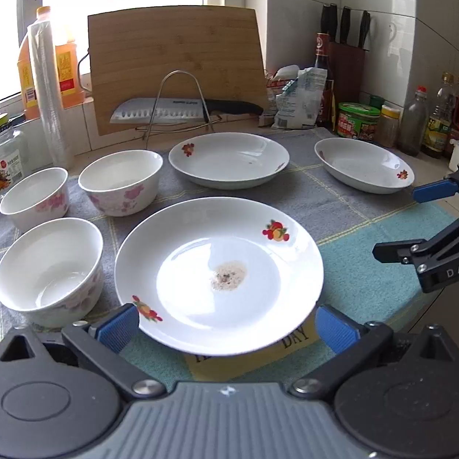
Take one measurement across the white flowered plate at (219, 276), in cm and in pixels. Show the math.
Physical span ~ 17.6 cm
Edge pixels: (114, 276), (323, 276)
Span in pixels = 323 - 114 = 209 px
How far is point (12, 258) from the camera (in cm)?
20.2
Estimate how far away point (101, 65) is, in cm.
38.0
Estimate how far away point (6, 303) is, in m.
0.161
